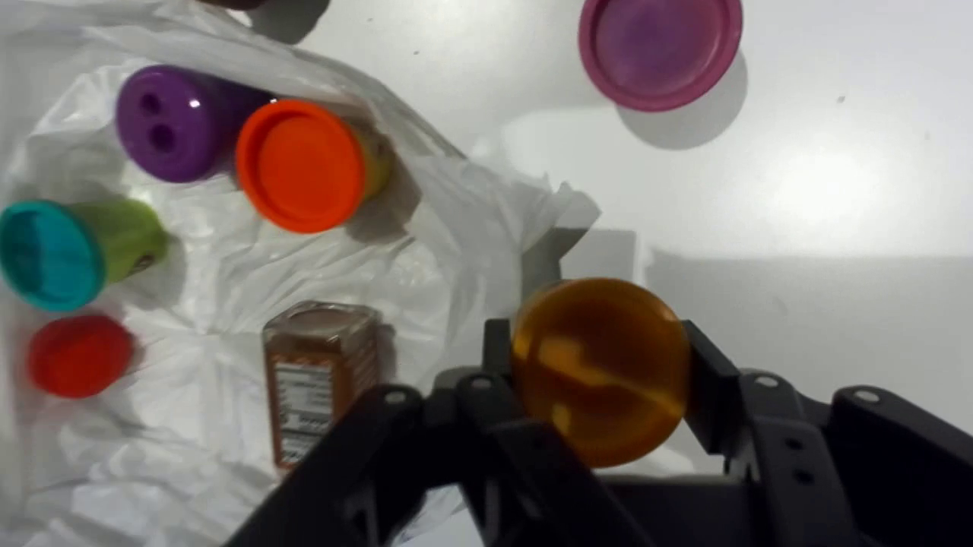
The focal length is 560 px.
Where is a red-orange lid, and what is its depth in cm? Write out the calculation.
Position in the image: (305, 167)
Endpoints: (248, 118), (353, 212)
Apparent size = √((353 - 248)² + (212 - 118)²) = 141 px
True size ≈ 5.3 cm
Distance = focal length × true size / apparent size = 560 × 5.3 / 141 = 21.0 cm
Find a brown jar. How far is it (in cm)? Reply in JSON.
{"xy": [319, 380], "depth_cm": 25.2}
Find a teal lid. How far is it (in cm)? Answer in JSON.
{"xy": [53, 254], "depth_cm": 25.1}
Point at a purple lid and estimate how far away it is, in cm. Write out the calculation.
Position in the image: (171, 125)
Endpoints: (169, 182), (202, 73)
Apparent size = √((202 - 169)² + (182 - 73)²) = 114 px
True size ≈ 4.5 cm
Distance = focal length × true size / apparent size = 560 × 4.5 / 114 = 22.1 cm
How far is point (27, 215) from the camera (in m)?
0.25
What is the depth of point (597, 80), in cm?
18.6
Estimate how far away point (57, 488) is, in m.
0.30
